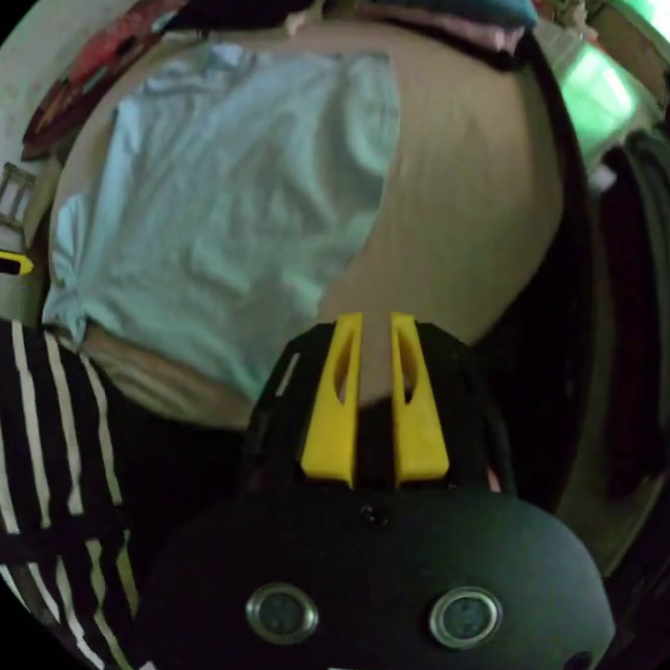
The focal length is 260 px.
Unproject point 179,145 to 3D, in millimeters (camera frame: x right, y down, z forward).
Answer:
(-222, -247, 263)

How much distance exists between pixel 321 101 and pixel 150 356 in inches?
14.06

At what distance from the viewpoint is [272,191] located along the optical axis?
242 mm

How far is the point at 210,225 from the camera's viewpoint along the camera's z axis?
250 mm

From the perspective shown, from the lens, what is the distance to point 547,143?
0.204 meters

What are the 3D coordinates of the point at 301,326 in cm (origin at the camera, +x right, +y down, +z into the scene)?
(-3.1, -0.8, 23.8)

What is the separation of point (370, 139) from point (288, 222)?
12.9 centimetres

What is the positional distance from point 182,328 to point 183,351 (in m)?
0.024

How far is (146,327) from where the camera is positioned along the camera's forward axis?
26.0cm

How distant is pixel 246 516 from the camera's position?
50 millimetres

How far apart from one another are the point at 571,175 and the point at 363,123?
0.256m

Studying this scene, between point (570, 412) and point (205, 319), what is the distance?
0.380 meters

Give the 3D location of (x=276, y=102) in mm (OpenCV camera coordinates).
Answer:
(-87, -288, 246)

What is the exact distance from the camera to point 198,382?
252mm

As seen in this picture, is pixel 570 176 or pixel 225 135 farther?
pixel 225 135

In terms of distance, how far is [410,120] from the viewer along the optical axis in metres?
0.225

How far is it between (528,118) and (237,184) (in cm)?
38.7

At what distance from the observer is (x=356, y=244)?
0.759ft

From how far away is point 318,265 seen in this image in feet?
0.773
